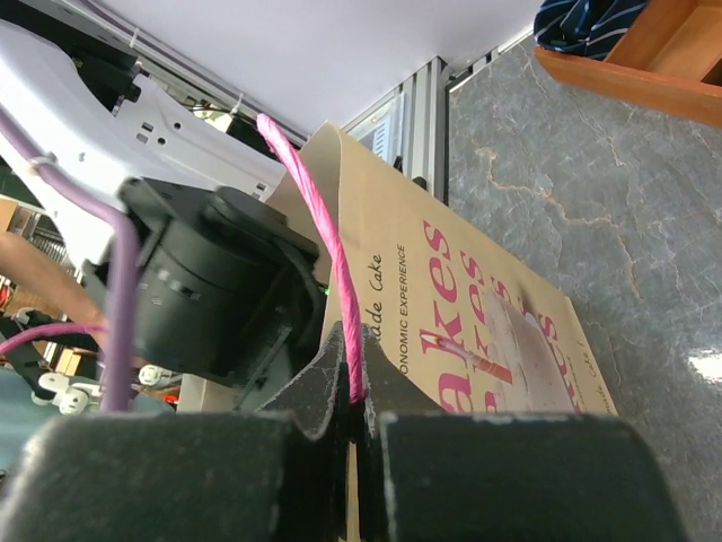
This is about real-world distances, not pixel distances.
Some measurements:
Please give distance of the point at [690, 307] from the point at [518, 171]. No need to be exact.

22 cm

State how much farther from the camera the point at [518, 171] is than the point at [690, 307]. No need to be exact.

16 cm

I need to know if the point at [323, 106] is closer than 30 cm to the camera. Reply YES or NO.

NO

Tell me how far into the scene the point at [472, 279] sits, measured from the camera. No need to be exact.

23 cm

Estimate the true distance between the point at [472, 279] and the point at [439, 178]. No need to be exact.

35 cm

